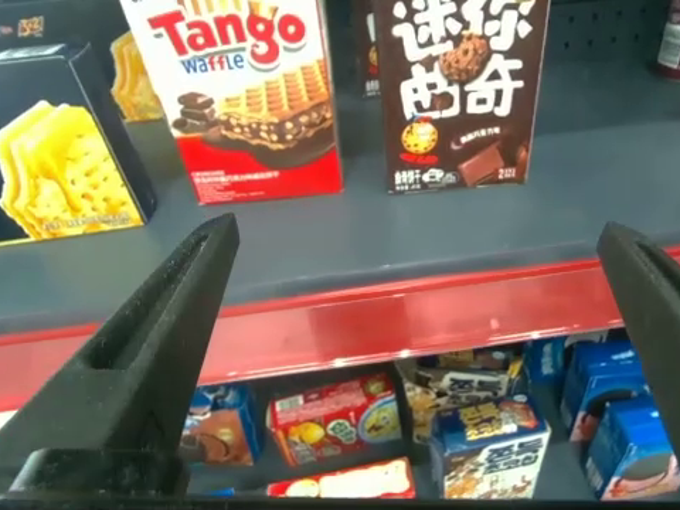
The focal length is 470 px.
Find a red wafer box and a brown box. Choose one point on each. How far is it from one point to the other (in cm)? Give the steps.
Red wafer box: at (335, 418), depth ≈ 56.9 cm
Brown box: at (461, 47), depth ≈ 24.8 cm
Difference across the image ≈ 32.4 cm
Depth difference = 56.9 − 24.8 = 32.1 cm
Distance = √(difference across the image² + depth difference²) = √(32.4² + 32.1²) = 45.6 cm
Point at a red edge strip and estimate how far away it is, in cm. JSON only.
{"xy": [424, 316], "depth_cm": 24.7}
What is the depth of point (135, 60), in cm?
39.8
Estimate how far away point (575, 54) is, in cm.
47.8
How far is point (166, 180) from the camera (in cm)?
33.8
